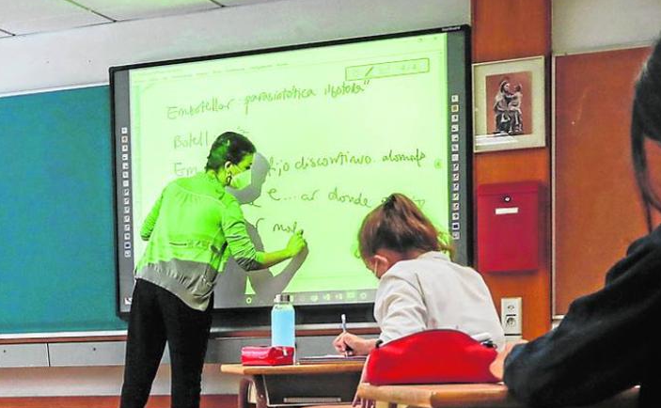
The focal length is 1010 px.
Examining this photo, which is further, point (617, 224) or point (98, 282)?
point (98, 282)

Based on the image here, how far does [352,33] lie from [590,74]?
1.22 metres

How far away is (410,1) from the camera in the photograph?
4.97m

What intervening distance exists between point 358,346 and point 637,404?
137cm

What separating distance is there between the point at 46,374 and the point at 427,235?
3.51m

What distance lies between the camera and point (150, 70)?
5439 mm

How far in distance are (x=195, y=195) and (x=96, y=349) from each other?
956 millimetres

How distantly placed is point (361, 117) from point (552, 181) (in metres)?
1.02

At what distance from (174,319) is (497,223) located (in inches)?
61.9

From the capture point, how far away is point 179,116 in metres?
5.37

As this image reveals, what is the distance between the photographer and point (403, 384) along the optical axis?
1434mm

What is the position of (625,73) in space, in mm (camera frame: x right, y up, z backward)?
(1332, 589, -4513)

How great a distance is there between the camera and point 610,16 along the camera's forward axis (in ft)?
15.1

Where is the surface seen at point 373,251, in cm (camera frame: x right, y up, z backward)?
(12, -13, -276)

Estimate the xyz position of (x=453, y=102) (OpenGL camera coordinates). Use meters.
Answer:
(0.58, 0.48, -4.79)

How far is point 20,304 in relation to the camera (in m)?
5.65

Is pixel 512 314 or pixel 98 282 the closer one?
pixel 512 314

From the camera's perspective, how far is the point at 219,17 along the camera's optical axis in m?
5.39

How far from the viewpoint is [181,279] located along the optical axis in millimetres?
4823

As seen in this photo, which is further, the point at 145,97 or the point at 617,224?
the point at 145,97

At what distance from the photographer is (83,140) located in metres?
5.56
